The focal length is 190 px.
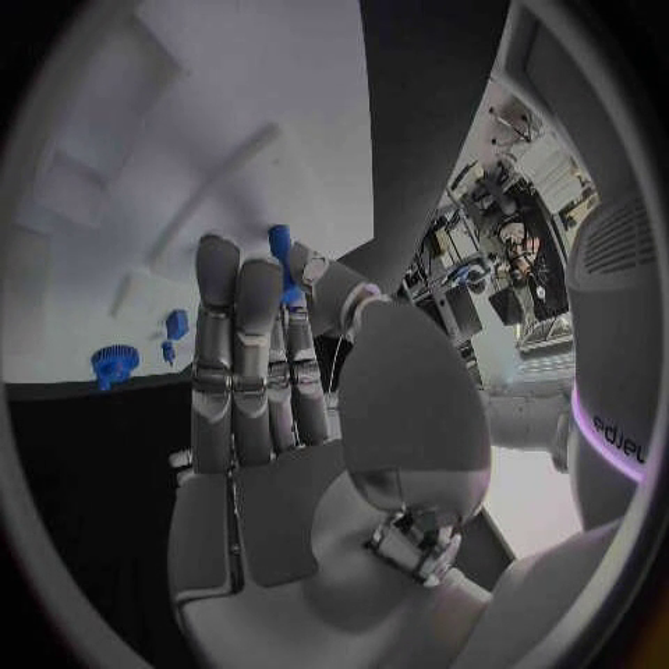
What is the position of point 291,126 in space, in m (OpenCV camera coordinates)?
(-0.018, -0.085, 0.072)

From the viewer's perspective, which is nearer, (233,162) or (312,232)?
(233,162)

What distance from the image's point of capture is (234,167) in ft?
0.248

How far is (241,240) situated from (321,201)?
6.5cm

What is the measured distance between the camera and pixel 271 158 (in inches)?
3.19

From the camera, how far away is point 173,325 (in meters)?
0.138

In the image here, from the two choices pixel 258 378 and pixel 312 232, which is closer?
pixel 258 378

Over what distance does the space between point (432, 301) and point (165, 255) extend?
1.387m

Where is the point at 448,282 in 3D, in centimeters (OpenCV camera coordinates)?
(89.4, -30.5, 120.6)

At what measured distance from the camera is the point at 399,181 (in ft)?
0.473

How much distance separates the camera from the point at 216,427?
69mm

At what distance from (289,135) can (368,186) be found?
0.266ft

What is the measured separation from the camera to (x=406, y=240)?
10.54 inches

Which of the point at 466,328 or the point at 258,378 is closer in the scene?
the point at 258,378

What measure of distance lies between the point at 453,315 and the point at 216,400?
135.1 centimetres

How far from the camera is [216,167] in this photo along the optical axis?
0.234ft

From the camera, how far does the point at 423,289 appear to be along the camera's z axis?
1.175 m
